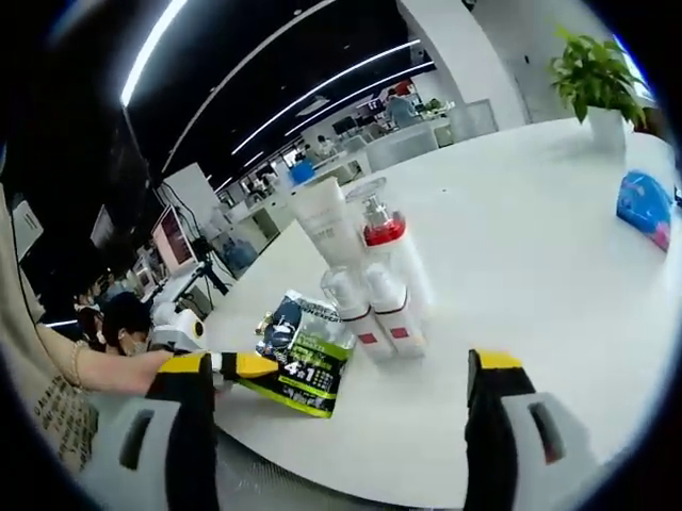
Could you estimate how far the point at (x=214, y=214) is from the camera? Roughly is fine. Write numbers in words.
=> Three hundred fifty-one centimetres.
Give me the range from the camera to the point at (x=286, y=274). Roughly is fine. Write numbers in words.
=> Fifty-seven centimetres.
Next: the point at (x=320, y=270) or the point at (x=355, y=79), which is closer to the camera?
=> The point at (x=320, y=270).
